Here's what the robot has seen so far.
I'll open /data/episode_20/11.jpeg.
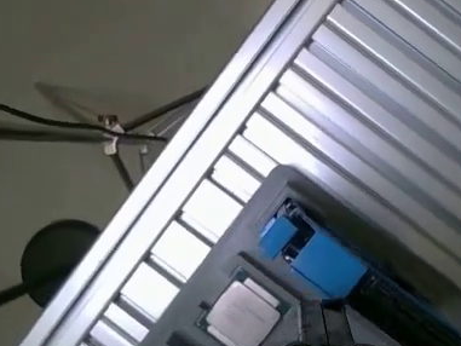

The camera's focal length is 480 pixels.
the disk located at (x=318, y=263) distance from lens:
18.9 centimeters
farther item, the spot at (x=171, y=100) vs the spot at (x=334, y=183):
the spot at (x=171, y=100)
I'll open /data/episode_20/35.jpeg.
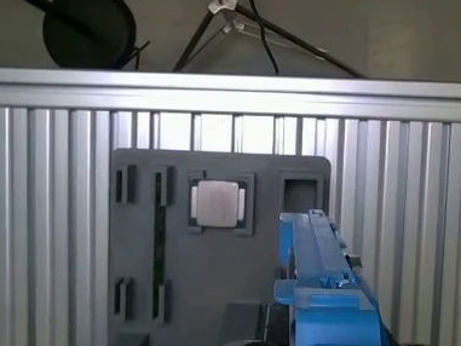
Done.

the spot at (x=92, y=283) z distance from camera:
48.0 centimeters
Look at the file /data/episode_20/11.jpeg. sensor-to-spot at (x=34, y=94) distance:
124.0 centimeters
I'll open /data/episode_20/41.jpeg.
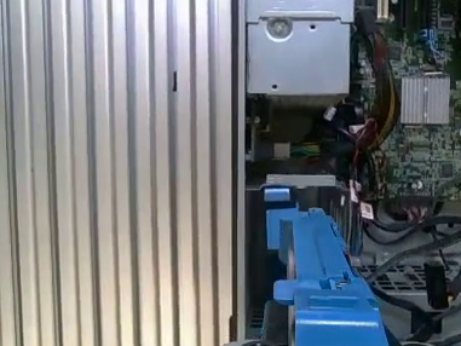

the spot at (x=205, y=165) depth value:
47.1 centimeters
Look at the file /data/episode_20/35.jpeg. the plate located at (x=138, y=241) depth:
46.4 centimeters
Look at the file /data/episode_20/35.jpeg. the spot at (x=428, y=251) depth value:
43.8 centimeters
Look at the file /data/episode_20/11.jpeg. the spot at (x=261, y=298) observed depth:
33.2 centimeters
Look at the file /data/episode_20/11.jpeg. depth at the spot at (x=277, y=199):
33.8 centimeters
